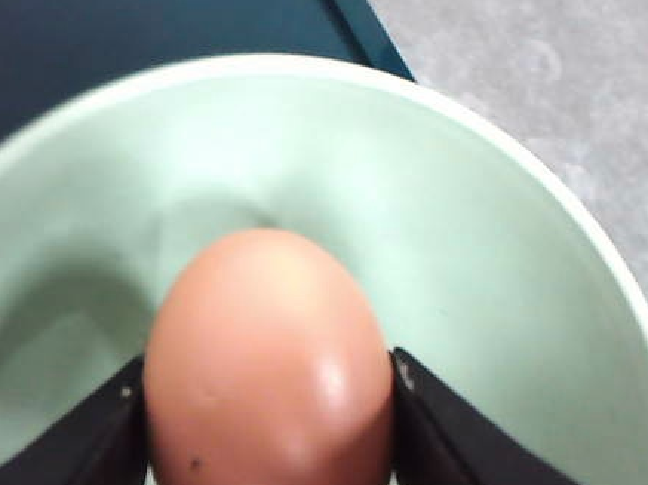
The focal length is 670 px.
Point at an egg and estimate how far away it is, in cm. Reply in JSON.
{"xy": [269, 374], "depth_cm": 9.6}
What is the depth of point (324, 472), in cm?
9.4
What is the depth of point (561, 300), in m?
0.13
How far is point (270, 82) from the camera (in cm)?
12.6
